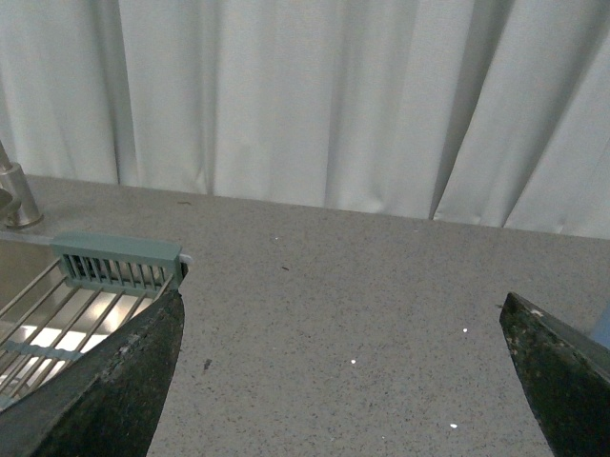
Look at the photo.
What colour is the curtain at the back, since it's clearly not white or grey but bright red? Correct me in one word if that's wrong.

White

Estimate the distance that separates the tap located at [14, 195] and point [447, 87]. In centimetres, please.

66.0 cm

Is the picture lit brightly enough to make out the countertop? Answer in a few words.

Yes, it's well lit

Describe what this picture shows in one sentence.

A speckled grey counter in front of a pale curtain, with a grey-green slatted rack and part of a metal fixture on the left, and two dark gripper fingers reaching in from the bottom corners.

